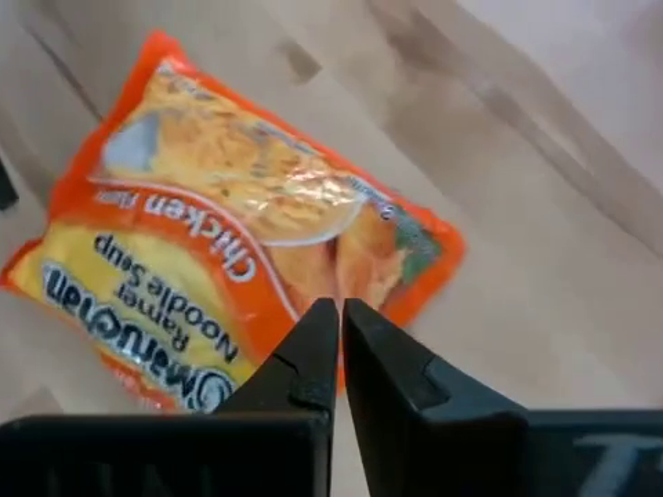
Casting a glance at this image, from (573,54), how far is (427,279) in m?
0.102

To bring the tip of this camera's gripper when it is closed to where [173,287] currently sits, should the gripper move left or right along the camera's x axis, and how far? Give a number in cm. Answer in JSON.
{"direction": "left", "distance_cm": 5.5}

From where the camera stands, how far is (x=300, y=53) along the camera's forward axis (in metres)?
0.185

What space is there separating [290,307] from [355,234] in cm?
3.2

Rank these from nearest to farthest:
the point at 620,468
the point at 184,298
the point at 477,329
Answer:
the point at 620,468, the point at 184,298, the point at 477,329

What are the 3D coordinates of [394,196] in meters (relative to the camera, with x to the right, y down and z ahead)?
(0.021, -0.018, 0.155)

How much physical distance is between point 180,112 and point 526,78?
0.130m

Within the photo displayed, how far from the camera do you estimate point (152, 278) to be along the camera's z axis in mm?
144

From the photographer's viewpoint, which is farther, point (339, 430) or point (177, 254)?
point (339, 430)

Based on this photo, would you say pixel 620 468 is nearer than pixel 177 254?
Yes

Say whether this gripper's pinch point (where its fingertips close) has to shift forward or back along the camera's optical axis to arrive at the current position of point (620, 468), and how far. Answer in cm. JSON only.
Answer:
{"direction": "back", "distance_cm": 7.2}

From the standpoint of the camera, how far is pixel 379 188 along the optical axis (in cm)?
15.5

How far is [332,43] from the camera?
18.4 centimetres

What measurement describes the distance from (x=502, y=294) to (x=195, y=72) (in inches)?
5.59

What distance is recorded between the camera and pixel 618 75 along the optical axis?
0.169m

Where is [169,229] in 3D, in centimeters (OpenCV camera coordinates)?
(-5.3, -0.6, 14.4)

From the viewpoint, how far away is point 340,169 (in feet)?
0.500

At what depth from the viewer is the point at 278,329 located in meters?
0.138

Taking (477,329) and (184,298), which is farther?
(477,329)

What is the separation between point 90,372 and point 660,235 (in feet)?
0.726

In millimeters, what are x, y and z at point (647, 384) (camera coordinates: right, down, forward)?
(105, 45, 156)

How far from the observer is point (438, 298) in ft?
0.548

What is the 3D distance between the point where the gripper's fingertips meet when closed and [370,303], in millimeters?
42

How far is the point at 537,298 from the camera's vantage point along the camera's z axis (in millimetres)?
163

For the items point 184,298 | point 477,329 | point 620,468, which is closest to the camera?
point 620,468

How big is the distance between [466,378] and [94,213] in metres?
0.137

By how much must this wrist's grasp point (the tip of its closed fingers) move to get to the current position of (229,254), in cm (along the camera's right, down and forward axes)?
(-3.6, -1.6, 3.1)
